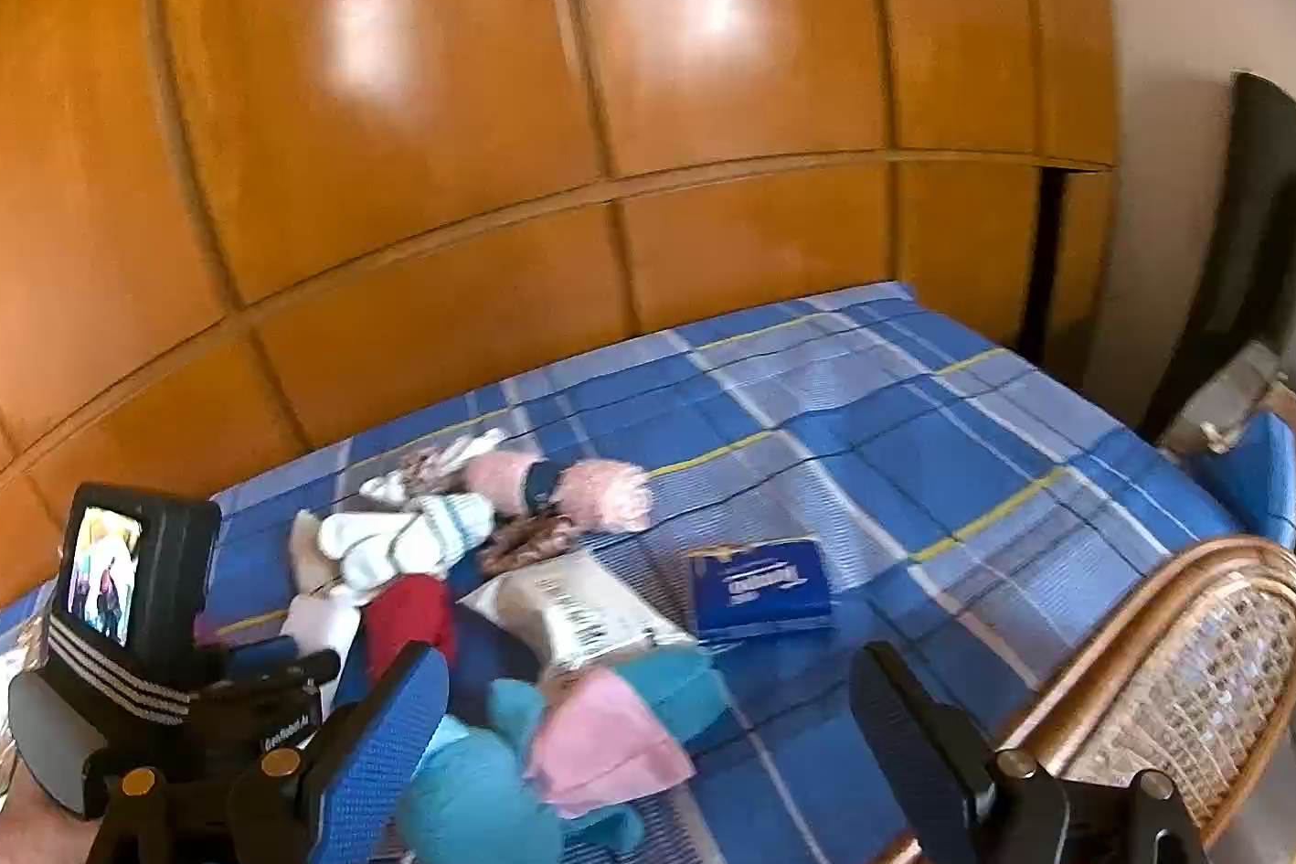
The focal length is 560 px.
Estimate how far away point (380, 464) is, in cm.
46.6
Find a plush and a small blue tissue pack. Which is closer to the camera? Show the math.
Plush: at (473, 819), depth ~ 16.8 cm
Small blue tissue pack: at (768, 588), depth ~ 27.6 cm
Comparison: 16.8 < 27.6
Answer: plush
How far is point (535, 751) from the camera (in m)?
0.203
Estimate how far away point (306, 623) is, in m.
0.275
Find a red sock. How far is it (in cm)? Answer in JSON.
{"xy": [412, 608], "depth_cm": 29.1}
